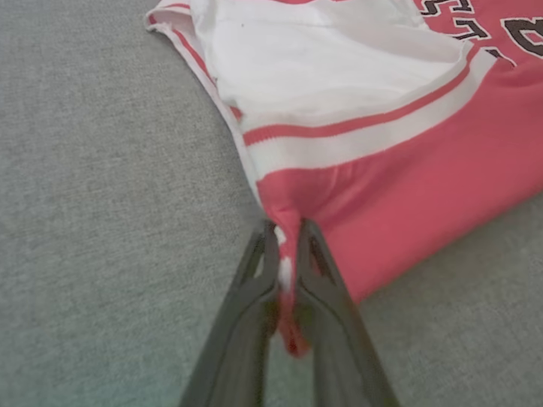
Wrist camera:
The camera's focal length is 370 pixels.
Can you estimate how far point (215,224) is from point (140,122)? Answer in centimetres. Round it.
6 cm.
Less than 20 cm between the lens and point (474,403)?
Yes.
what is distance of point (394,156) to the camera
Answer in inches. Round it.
5 in.
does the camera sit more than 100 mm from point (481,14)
Yes.
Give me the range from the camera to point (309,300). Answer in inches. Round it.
3 in.
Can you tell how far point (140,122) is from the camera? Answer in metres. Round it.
0.15 m.
